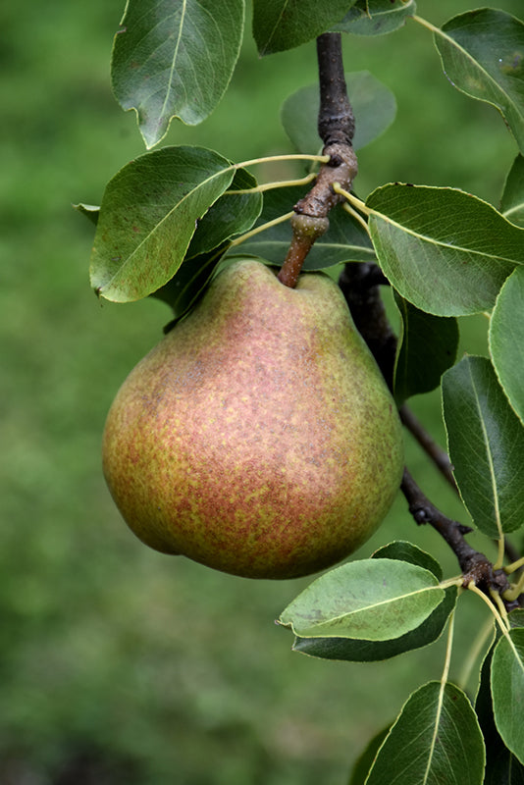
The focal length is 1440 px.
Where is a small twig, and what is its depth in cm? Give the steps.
Position in the image: (333, 148)
Edge pixels: (293, 286), (340, 36)
Size in pixels = sqrt((340 - 293)^2 + (286 - 36)^2) = 254 px
Actual size ≈ 7.7 cm
Distance = focal length * actual size / size in pixels = 1440 * 7.7 / 254 = 43.7 cm
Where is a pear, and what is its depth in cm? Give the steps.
Position in the image: (256, 430)
Edge pixels: (215, 568), (306, 274)
Size in pixels = sqrt((306 - 215)^2 + (568 - 274)^2) = 308 px
Actual size ≈ 9.1 cm
Distance = focal length * actual size / size in pixels = 1440 * 9.1 / 308 = 42.5 cm
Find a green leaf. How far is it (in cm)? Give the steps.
Position in the image: (365, 601)
Edge pixels: (281, 617), (440, 588)
Size in pixels = sqrt((440 - 281)^2 + (617 - 588)^2) = 162 px
Actual size ≈ 4.3 cm
Distance = focal length * actual size / size in pixels = 1440 * 4.3 / 162 = 38.2 cm
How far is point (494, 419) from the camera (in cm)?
41.8
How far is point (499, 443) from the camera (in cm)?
41.9
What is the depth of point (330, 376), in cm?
42.7
